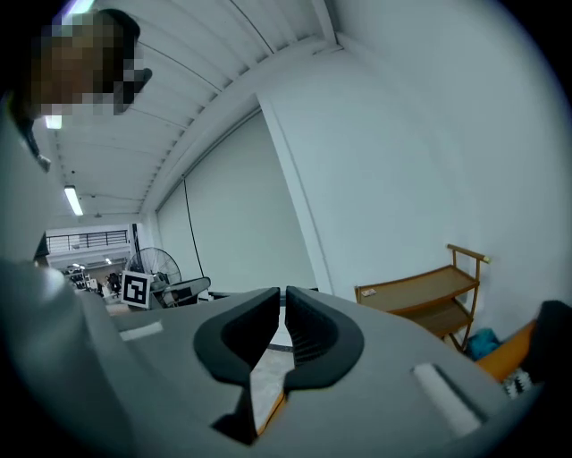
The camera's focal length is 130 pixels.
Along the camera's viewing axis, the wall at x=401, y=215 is 65.7cm out.
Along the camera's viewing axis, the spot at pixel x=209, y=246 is 166.6cm out.
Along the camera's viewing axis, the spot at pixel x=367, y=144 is 71.3cm out.
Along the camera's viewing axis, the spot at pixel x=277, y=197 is 118.3cm out.
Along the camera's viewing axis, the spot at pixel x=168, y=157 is 166.0cm out.
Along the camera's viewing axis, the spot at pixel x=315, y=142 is 86.5cm out.
